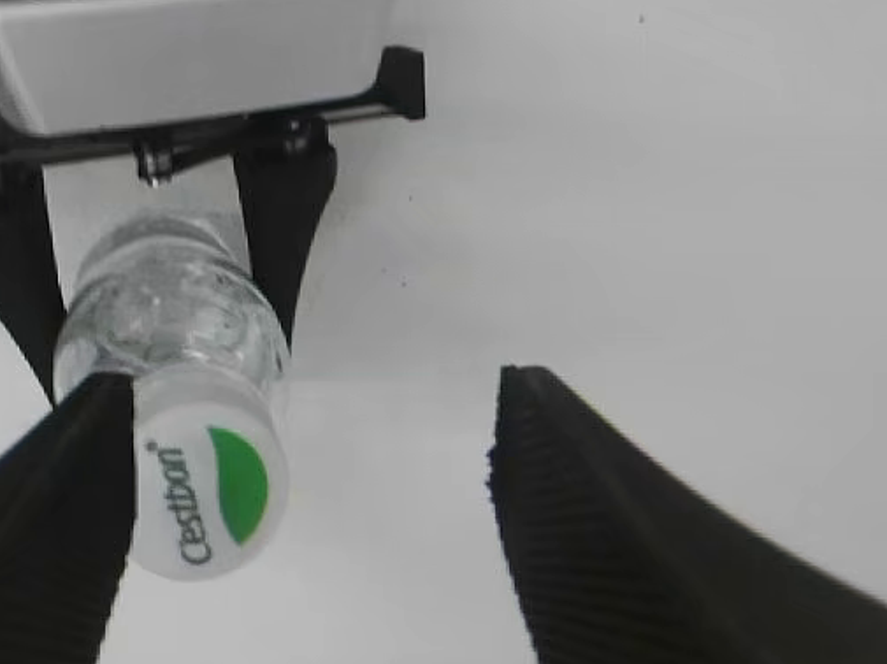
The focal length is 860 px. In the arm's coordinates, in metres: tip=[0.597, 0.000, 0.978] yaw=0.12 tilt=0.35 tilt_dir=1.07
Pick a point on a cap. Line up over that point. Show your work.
Cap: pixel (213, 498)
Spot straight below the gripper: (243, 322)
Gap right in the picture ≈ -0.012 m
Gap up in the picture ≈ -0.018 m
Picture right, in the arm's axes = (cos(yaw), sin(yaw)) = (cos(0.12), sin(0.12)) = (0.993, 0.120)
Picture up, in the arm's axes = (-sin(yaw), cos(yaw)) = (-0.120, 0.993)
Move = gap right * picture right + gap up * picture up = -0.012 * (0.993, 0.120) + (-0.018) * (-0.120, 0.993) = (-0.010, -0.019) m
New position = tip + move = (0.597, 0.000) + (-0.010, -0.019) = (0.587, -0.019) m
Length of the move = sqrt((-0.010)^2 + (-0.019)^2) = 0.021 m
Lined up before moving (within 0.02 m)? 0.021 >= 0.02, so no
